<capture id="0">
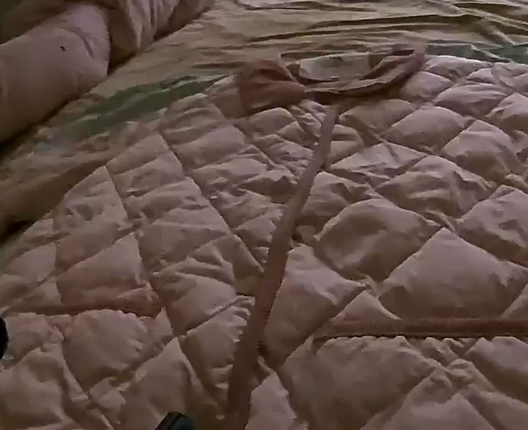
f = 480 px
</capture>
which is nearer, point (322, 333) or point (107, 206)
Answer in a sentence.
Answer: Point (322, 333) is closer.
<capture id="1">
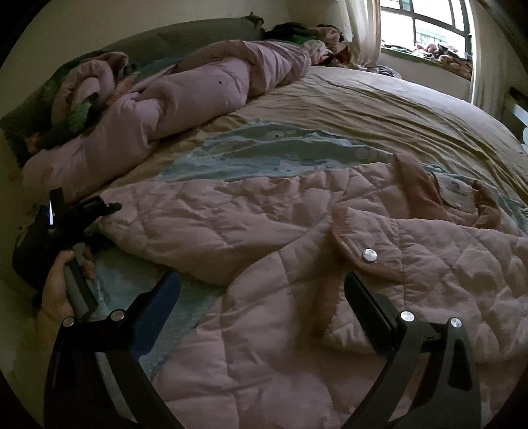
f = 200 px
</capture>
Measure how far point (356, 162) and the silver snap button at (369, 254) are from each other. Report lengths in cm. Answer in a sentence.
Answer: It's about 25 centimeters.
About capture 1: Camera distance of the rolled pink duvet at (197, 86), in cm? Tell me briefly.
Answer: 51 centimeters, roughly.
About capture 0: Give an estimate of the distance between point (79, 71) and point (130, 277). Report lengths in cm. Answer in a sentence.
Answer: I'd say 85 centimeters.
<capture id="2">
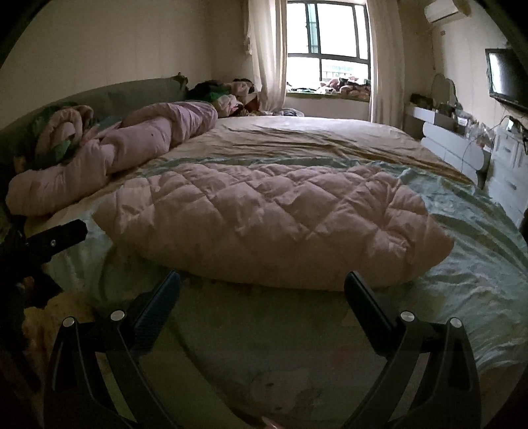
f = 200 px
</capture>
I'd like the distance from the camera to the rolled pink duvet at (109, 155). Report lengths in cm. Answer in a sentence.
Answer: I'd say 67 centimeters.
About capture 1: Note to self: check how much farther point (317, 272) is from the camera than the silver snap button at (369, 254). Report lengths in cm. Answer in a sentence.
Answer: Point (317, 272) sits 3 centimeters further back.
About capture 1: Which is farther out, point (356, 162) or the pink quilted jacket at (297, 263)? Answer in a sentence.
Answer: Point (356, 162) is more distant.
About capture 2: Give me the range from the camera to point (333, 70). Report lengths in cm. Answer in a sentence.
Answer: The camera is 261 centimeters from point (333, 70).
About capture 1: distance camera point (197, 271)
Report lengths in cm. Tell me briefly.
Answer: 22 centimeters or so.
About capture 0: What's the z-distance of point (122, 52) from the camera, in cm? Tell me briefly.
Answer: Somewhere near 116 centimeters.
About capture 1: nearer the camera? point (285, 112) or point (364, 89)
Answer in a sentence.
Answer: Pretty sure it's point (285, 112).
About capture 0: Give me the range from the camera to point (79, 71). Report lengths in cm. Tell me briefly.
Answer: Approximately 101 centimeters.
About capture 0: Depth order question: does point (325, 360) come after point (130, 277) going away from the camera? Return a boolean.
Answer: False
